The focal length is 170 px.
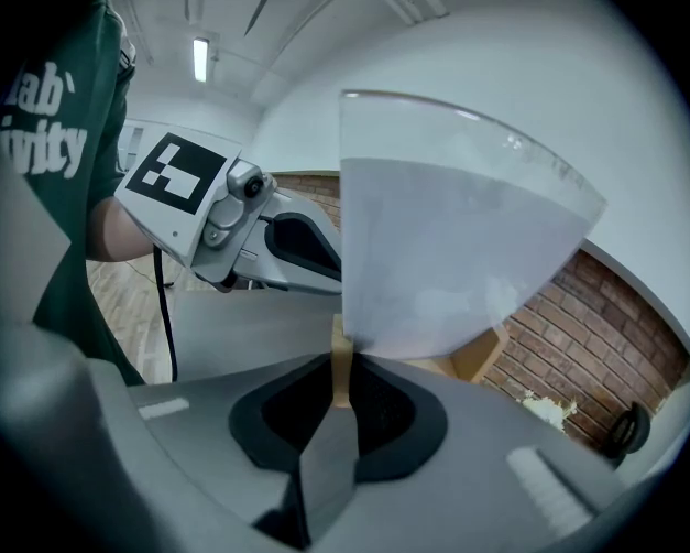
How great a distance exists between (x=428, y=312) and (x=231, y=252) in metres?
0.146

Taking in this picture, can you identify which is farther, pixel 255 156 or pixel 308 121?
pixel 255 156

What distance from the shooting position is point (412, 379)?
68 mm

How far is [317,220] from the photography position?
148 millimetres

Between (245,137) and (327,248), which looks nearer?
(327,248)

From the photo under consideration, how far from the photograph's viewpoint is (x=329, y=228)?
151mm

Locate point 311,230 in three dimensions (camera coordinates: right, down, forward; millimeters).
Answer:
(-30, -42, 148)

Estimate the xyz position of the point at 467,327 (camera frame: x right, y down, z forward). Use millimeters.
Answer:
(96, 40, 111)

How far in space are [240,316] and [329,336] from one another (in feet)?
1.120

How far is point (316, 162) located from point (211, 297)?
3.339ft

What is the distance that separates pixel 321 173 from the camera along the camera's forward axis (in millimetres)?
1042

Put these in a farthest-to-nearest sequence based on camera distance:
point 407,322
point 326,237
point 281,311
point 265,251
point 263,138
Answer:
point 263,138
point 281,311
point 326,237
point 265,251
point 407,322

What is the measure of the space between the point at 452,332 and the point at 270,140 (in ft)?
7.733

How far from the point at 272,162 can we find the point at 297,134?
0.548 metres

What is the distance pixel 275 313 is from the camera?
0.635 m

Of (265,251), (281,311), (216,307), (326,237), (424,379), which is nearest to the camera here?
(424,379)

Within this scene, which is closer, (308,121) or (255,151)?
(308,121)

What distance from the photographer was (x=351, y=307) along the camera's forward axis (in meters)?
0.089

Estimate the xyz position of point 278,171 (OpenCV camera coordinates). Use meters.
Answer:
(-0.646, -1.023, 1.411)

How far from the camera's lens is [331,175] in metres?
0.998

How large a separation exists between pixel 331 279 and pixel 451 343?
118 millimetres

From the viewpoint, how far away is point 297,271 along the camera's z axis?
132mm

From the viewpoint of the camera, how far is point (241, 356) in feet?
1.344
